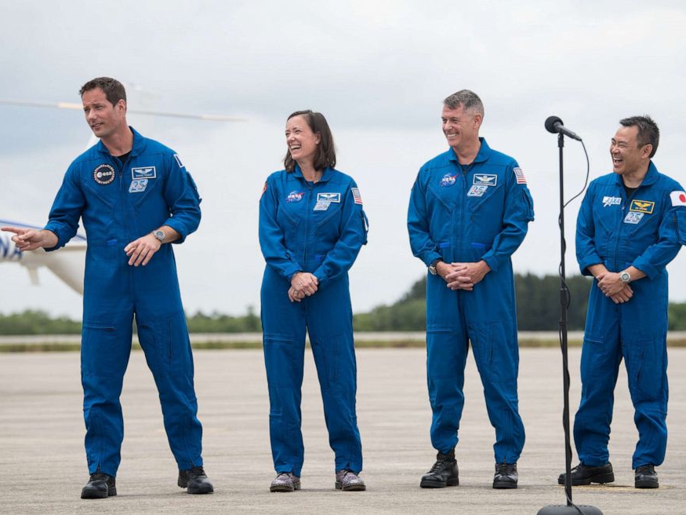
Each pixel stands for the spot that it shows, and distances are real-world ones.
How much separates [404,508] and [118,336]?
2560mm

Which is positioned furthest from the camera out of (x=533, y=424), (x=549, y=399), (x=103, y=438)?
(x=549, y=399)

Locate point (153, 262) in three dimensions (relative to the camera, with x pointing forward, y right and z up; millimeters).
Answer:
(14234, -1194, -32)

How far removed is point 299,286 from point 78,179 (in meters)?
1.60

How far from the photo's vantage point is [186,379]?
14.5 metres

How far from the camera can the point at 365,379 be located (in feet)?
141

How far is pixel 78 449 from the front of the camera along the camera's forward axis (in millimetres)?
20437

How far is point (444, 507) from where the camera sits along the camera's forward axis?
41.4 ft

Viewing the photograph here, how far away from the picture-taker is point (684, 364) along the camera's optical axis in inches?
2045

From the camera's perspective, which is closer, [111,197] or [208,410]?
[111,197]

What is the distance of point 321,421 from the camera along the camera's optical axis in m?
25.9

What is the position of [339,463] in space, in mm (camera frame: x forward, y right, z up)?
(14578, -20, -1326)

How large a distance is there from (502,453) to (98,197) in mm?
3060

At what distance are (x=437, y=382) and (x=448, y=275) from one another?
79 cm

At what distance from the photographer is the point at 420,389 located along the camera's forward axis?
37219 mm

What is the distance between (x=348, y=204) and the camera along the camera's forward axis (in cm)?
1467

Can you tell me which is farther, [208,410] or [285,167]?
[208,410]

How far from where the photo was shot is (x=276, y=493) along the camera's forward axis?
45.9 ft

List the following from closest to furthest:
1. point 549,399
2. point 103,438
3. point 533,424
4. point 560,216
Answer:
1. point 560,216
2. point 103,438
3. point 533,424
4. point 549,399

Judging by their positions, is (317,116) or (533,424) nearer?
(317,116)

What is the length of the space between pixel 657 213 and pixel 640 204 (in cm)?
13

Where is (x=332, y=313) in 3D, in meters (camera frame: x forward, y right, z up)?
(14.54, -0.07, -0.36)

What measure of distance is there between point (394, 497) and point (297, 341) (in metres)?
1.55
